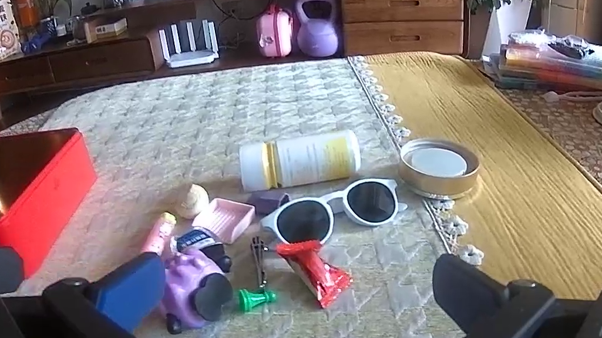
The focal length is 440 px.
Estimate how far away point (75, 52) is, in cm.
184.0
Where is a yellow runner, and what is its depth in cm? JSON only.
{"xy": [540, 219], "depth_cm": 33.6}
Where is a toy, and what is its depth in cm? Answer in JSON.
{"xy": [198, 291], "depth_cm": 25.9}
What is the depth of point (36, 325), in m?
0.075
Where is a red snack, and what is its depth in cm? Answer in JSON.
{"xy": [325, 280], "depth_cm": 28.9}
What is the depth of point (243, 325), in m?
0.276
